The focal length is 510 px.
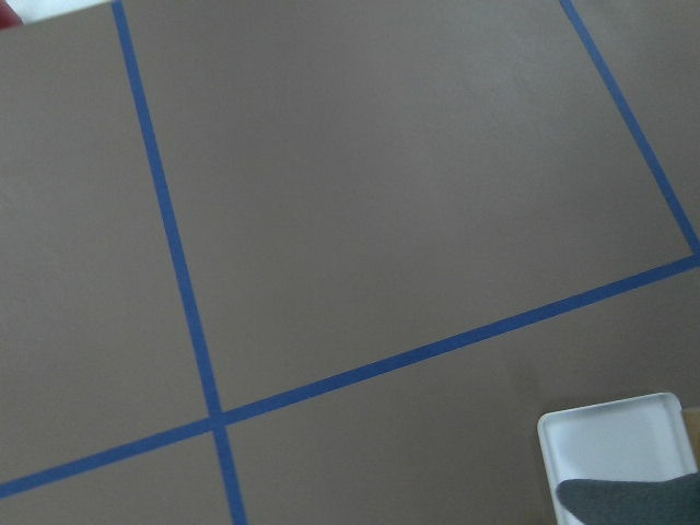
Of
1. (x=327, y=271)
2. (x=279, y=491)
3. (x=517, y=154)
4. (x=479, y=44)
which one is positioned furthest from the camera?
(x=479, y=44)

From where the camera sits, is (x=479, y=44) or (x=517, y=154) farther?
(x=479, y=44)

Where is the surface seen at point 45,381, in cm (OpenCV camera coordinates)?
(-22.6, 8.6, 37.7)

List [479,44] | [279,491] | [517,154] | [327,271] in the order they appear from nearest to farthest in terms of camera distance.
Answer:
[279,491] → [327,271] → [517,154] → [479,44]

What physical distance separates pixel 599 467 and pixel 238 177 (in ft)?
1.158

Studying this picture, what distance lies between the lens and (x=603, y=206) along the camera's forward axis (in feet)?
1.378

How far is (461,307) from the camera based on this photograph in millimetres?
396

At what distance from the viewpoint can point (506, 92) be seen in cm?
44.7

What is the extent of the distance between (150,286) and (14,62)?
0.248 metres

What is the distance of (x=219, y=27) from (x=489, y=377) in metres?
0.382

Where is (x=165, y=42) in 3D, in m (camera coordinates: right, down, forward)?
(-0.166, -0.201, 0.457)

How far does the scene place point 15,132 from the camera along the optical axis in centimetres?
43.1

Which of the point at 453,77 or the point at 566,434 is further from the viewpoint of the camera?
the point at 453,77

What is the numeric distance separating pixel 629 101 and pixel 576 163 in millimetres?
81

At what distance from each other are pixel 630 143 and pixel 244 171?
0.330 metres

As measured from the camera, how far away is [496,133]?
1.430 feet

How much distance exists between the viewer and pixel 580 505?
0.307 m

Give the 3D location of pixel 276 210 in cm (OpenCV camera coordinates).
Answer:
(-6.1, -4.5, 41.5)

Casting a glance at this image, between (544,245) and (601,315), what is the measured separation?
6.9 cm

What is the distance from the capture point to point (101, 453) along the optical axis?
364mm

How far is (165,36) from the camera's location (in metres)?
0.458

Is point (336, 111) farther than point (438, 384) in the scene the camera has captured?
Yes

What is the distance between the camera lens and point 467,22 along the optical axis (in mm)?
466
